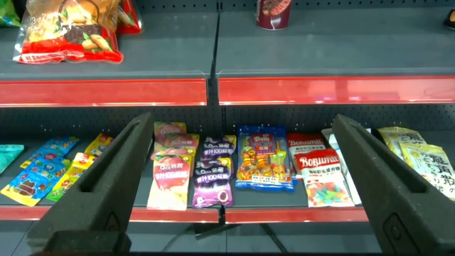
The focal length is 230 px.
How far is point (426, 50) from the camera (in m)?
0.390
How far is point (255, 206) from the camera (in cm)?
63.1
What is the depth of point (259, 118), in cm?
79.0
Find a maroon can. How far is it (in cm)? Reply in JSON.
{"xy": [267, 13], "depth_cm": 44.7}
